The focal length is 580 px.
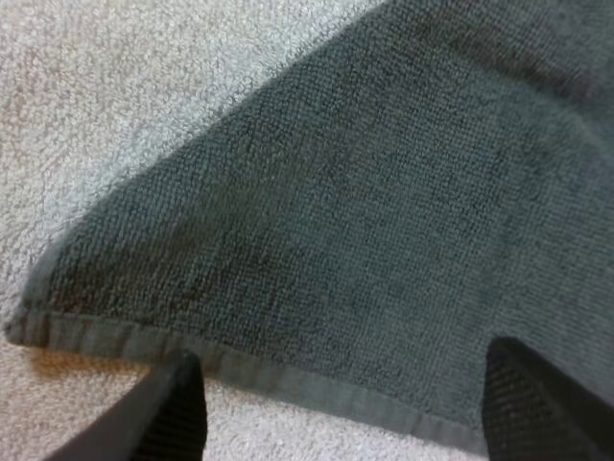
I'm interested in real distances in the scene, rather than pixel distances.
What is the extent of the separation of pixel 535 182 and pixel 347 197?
0.079 m

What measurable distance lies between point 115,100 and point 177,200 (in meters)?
0.039

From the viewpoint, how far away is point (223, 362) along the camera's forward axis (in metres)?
0.206

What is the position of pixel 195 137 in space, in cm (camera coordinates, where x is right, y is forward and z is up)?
(-4.3, 20.4, 3.6)

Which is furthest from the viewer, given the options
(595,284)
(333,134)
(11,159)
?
(595,284)

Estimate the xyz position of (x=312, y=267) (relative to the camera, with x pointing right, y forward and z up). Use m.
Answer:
(-0.002, 0.213, -0.010)

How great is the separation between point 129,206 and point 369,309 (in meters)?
0.093

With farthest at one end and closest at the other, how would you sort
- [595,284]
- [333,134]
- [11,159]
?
[595,284] → [333,134] → [11,159]

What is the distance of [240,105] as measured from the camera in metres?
0.207

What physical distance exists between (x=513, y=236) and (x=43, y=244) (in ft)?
0.564

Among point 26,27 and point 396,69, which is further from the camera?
point 396,69

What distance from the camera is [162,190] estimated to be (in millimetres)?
199

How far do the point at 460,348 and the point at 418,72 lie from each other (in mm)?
107

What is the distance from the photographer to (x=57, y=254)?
19.2 centimetres

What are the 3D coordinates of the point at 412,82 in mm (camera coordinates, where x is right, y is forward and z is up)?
(35, 223, 61)

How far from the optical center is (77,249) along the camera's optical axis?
0.192 metres

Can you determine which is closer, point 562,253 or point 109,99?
point 109,99

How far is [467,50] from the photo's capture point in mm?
228

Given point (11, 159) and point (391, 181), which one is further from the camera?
point (391, 181)

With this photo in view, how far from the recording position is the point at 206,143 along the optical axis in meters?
0.204

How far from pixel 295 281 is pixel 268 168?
0.042 meters

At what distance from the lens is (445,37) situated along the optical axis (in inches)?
8.88

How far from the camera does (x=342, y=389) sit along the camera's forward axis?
0.711 feet
